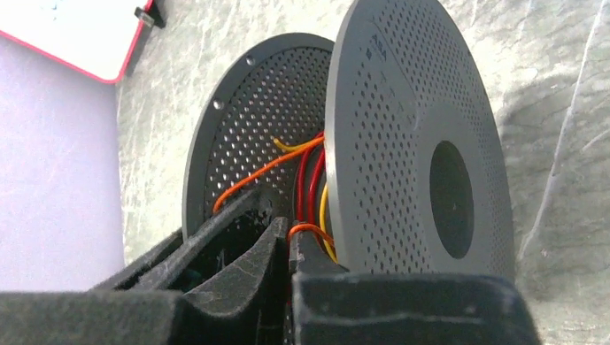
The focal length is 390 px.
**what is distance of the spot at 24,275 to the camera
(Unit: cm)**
55.8

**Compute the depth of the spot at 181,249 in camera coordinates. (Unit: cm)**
14.0

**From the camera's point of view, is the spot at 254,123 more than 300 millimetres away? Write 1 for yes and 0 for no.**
0

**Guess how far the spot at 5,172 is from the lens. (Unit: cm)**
56.0

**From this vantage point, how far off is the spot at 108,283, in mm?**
143

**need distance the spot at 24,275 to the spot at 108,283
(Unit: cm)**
54.7

